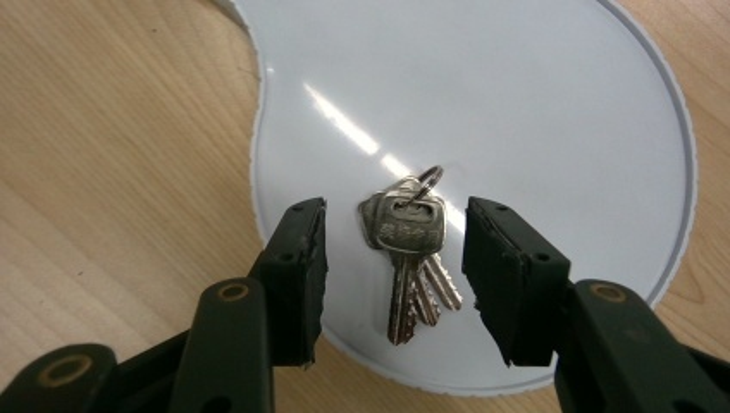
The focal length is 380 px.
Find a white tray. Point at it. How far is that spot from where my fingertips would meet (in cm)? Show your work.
Where the fingertips would meet: pixel (393, 228), depth ≈ 11.2 cm
White tray: pixel (519, 92), depth ≈ 14.7 cm
Ahead = object depth − fingertip depth = 14.7 − 11.2 = 3.5 cm
Right of the fingertips ≈ 5.2 cm
Down from the fingertips ≈ -5.2 cm
Distance = √(ahead² + right² + down²) = √(3.5² + 5.2² + (-5.2)²) = 8.1 cm
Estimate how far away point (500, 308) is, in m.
0.081
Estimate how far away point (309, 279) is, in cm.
7.6
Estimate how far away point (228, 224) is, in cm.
14.9
